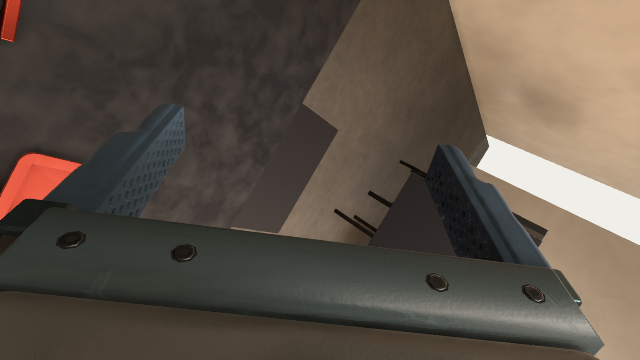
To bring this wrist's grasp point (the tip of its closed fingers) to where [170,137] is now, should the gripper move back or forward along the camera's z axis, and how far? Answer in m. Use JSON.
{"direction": "back", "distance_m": 0.022}

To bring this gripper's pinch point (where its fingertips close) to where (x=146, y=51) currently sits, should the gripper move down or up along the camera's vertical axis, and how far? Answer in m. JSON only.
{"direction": "up", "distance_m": 0.148}

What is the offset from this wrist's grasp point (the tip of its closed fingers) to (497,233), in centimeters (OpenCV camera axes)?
(5.9, 3.2, -5.0)

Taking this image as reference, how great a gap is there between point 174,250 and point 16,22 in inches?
16.60

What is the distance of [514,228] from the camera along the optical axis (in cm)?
11.5

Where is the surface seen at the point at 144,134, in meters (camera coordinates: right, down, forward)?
(-0.061, -0.016, 0.127)

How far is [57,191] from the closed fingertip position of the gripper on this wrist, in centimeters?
9.5

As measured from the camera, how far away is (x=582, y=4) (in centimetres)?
192.6

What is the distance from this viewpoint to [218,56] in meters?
0.544

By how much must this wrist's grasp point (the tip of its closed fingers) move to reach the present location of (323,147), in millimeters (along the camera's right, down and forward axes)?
(18, -110, 1247)

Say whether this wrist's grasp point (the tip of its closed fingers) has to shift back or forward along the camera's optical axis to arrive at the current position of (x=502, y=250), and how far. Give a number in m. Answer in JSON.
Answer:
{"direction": "back", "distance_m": 0.057}

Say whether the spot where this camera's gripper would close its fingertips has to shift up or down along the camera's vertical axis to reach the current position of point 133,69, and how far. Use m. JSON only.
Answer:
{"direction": "up", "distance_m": 0.125}

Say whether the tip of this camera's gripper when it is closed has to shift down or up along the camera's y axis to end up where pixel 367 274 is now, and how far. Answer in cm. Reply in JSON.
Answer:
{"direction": "down", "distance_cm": 3.5}

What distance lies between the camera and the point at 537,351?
64 mm

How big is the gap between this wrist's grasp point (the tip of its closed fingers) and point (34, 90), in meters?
0.396

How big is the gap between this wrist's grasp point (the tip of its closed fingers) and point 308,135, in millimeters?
1150

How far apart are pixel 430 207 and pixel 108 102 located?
3.116 ft

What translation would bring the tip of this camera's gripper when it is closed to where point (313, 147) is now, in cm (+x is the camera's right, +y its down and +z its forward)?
(-2.0, -10.6, 119.8)

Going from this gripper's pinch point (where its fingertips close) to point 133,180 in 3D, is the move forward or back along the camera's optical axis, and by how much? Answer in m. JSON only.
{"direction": "back", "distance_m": 0.051}
